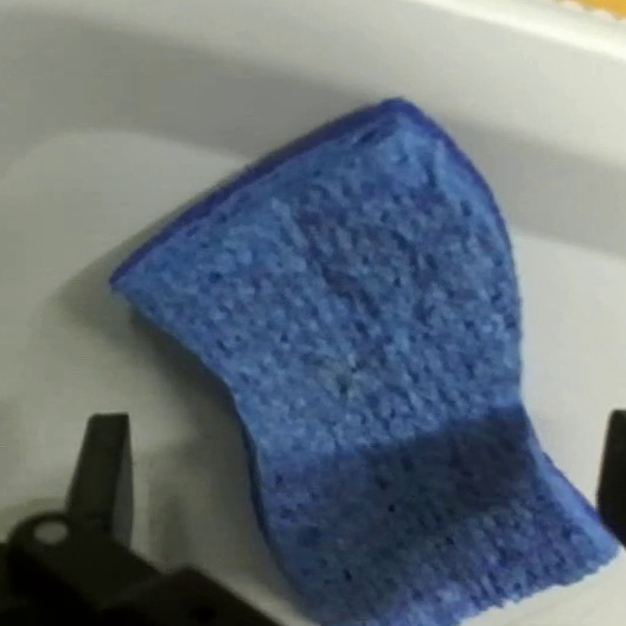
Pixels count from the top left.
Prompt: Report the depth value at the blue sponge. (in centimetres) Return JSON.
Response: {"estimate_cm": 16.5}

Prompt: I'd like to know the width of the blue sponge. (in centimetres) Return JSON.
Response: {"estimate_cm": 6.2}

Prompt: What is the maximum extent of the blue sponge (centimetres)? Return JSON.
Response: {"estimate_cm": 10.8}

